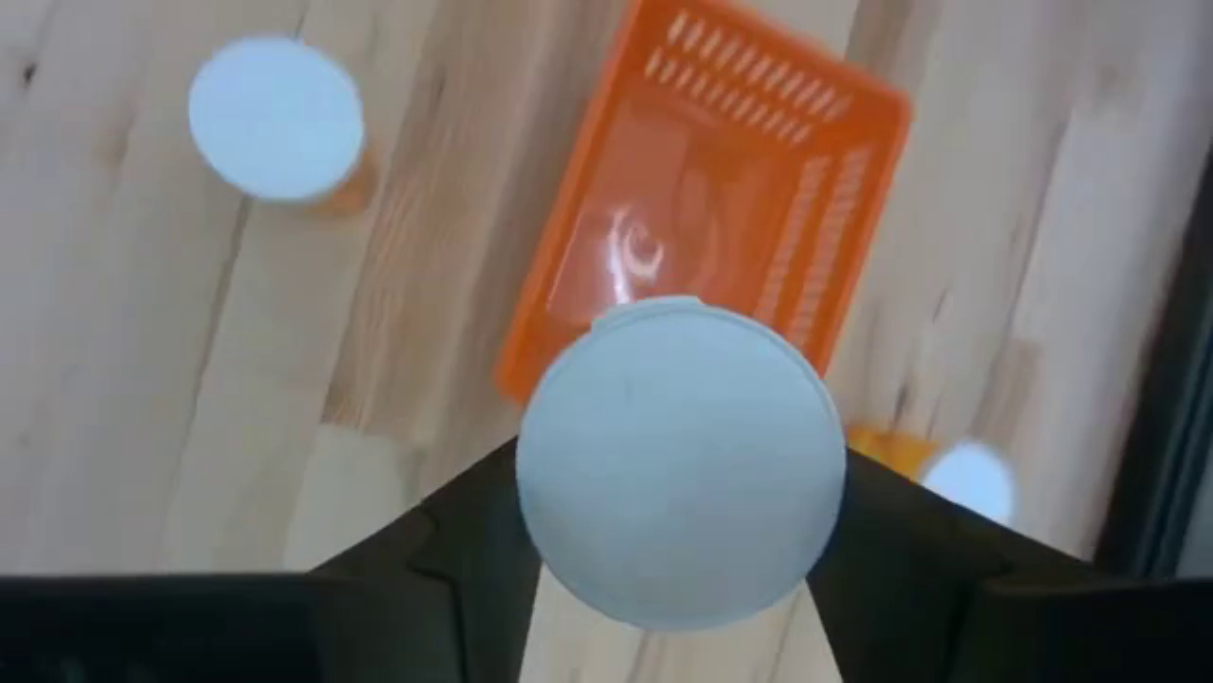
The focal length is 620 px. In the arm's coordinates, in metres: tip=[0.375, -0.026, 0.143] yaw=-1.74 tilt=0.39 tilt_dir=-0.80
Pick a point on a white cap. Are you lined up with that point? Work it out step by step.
White cap: at (685, 444)
Going straight down, the gripper lands at: (665, 449)
Offset right in the image ≈ -0.006 m, ignoring height (the point only appears right of the landing spot because of the viewpoint)
Offset up in the image ≈ 0.007 m
Image right, in the arm's axes = (cos(yaw), sin(yaw)) = (cos(-1.74), sin(-1.74)) = (-0.168, -0.986)
Image up, in the arm's axes = (-sin(yaw), cos(yaw)) = (0.986, -0.168)
Move = offset right · image right + offset up · image up = -0.006 · (-0.168, -0.986) + 0.007 · (0.986, -0.168) = (0.008, 0.005) m
Goal = tip + move = (0.375, -0.026) + (0.008, 0.005) = (0.383, -0.021) m
Length of the move = √(0.008² + 0.005²) = 0.009 m
Lined up (within 0.02 m)? 0.009 < 0.02, so yes
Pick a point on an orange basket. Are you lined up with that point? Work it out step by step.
Orange basket: at (730, 173)
Going straight down, the gripper lands at: (665, 449)
Offset right in the image ≈ 0.082 m
Offset up in the image ≈ 0.086 m
Image right, in the arm's axes = (cos(yaw), sin(yaw)) = (cos(-1.74), sin(-1.74)) = (-0.168, -0.986)
Image up, in the arm's axes = (-sin(yaw), cos(yaw)) = (0.986, -0.168)
Move = offset right · image right + offset up · image up = 0.082 · (-0.168, -0.986) + 0.086 · (0.986, -0.168) = (0.071, -0.095) m
Goal = tip + move = (0.375, -0.026) + (0.071, -0.095) = (0.446, -0.121) m
Length of the move = √(0.071² + (-0.095)²) = 0.119 m
Lined up (within 0.02 m)? 0.119 ≥ 0.02, so no
